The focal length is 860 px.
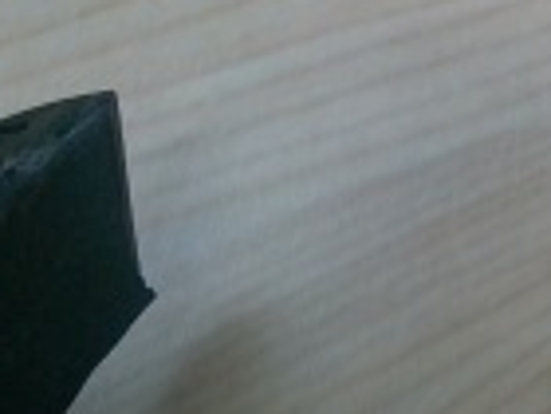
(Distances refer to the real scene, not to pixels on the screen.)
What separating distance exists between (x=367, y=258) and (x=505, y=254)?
19 millimetres

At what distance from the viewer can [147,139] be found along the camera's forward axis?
0.13 meters

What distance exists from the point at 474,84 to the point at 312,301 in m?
0.04

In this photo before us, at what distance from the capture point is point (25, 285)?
0.07 m

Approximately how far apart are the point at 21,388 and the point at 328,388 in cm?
4.5

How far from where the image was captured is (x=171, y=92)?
13.1 centimetres

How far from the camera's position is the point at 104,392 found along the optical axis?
0.381 feet

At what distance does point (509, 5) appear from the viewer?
127 millimetres

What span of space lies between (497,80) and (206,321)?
5.3 centimetres

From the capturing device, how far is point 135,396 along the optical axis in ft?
0.38

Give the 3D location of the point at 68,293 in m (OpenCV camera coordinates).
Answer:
(-0.017, 0.007, 0.081)

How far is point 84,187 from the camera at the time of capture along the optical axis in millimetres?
82

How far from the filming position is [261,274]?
4.66 inches

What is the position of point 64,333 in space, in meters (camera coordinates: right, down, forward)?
(-0.017, 0.010, 0.081)

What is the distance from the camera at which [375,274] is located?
0.379 feet

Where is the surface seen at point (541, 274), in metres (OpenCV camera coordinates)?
(0.035, 0.009, 0.112)

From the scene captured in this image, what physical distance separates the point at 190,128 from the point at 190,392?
0.04m

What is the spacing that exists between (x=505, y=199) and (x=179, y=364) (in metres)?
0.05
